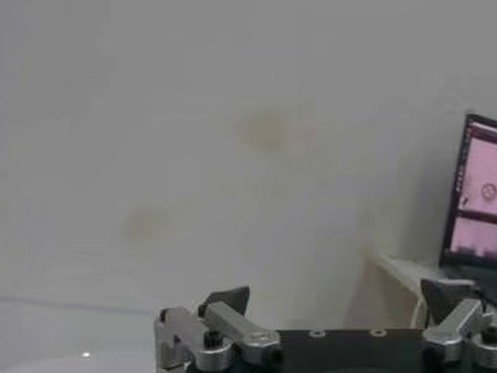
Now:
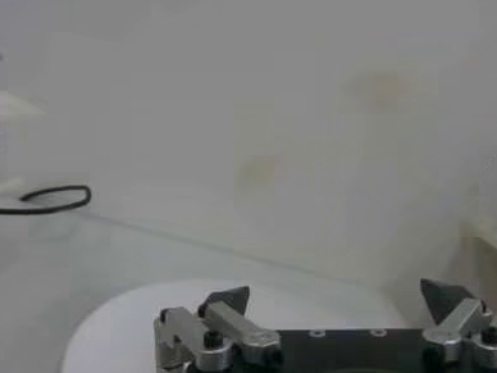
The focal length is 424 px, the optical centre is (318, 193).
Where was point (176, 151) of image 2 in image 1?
[48, 212]
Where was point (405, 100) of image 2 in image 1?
[289, 136]
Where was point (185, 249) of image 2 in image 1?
[65, 315]
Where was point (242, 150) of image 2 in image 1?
[123, 203]
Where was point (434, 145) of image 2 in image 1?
[324, 177]
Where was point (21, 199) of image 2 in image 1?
out of view
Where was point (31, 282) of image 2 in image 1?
out of view
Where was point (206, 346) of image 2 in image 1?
on the gripper
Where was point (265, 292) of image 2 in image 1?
[150, 354]
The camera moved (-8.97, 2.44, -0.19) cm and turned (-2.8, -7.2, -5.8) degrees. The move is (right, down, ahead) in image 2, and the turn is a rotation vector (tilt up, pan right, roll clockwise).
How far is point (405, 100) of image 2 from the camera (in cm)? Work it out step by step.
Same point in image 1: (289, 136)
Lens distortion: small
With the camera's turn undone = (289, 136) rotated by (2.8, 7.2, 5.8) degrees = (349, 115)
Parallax in x = 349 - 405 = -56 px
Pixels from centre = 349 - 318 = 31 px
Depth = (focal length * move right - pixels from centre * move ahead) / parallax = (424 * (-8.97) - 31 * (-0.19)) / (-56) = (-3803.28 - (-5.89)) / (-56) = -3797.39 / (-56) = 67.8 cm
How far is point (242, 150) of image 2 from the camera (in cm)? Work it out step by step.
Same point in image 1: (123, 203)
Lens distortion: small
With the camera's turn undone = (123, 203) rotated by (2.8, 7.2, 5.8) degrees = (185, 166)
Parallax in x = 185 - 242 = -57 px
Pixels from centre = 185 - 318 = -133 px
Depth = (focal length * move right - pixels from centre * move ahead) / parallax = (424 * (-8.97) - (-133) * (-0.19)) / (-57) = (-3803.28 - 25.27) / (-57) = -3828.55 / (-57) = 67.2 cm
